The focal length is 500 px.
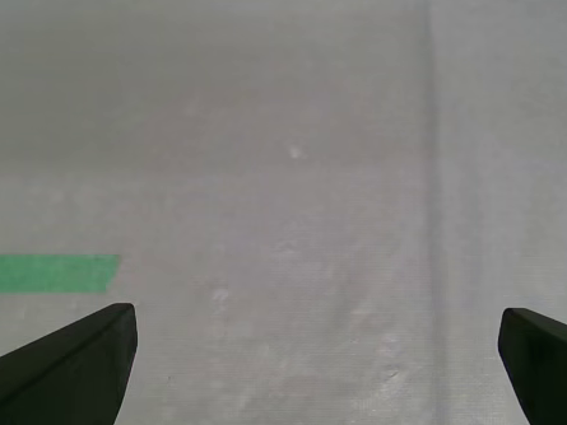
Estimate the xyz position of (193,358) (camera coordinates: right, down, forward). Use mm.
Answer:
(-45, 73, 241)

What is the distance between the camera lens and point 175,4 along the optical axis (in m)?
0.263

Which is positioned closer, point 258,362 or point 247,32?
point 258,362

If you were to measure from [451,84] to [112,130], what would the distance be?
179 millimetres

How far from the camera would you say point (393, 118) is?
0.261m

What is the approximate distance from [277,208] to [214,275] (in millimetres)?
47

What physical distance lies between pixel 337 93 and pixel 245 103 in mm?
48

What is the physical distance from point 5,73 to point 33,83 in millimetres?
16

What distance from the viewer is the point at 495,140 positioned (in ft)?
0.863

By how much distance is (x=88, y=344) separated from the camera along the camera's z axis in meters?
0.082

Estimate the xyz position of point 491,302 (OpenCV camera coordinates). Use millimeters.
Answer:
(108, 47, 253)

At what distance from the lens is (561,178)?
0.863ft

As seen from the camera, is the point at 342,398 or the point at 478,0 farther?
the point at 478,0

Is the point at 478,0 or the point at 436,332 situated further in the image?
the point at 478,0

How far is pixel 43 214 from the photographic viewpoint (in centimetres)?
24.8

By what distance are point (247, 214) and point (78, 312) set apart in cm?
9.8

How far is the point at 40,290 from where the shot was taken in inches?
9.56

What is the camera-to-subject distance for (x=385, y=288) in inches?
9.86

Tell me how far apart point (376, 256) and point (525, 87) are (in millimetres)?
123

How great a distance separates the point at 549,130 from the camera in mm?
266

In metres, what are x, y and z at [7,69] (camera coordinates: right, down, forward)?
(-0.144, -0.074, 0.256)
